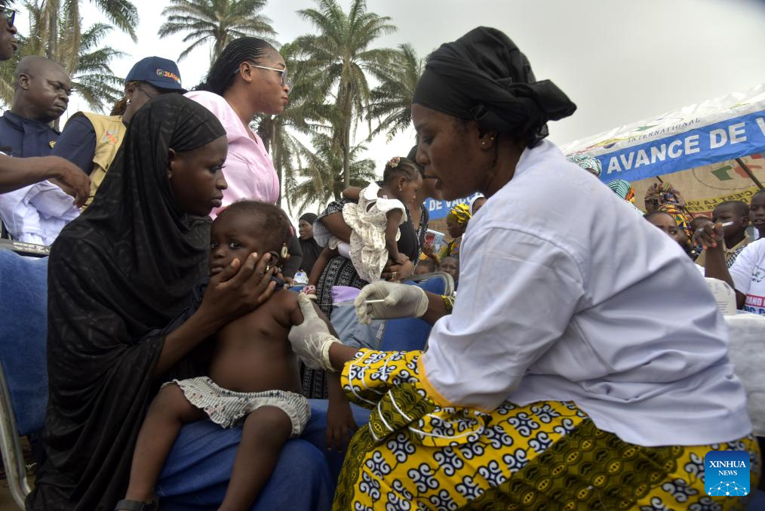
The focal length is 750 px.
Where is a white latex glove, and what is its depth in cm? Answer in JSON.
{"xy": [311, 337], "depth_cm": 161.1}
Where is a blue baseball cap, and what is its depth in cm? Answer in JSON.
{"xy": [157, 73], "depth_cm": 263.4}
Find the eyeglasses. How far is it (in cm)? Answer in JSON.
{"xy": [281, 71], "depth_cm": 252.5}
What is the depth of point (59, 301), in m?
1.56
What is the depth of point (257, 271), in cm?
168.0
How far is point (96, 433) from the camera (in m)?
1.57
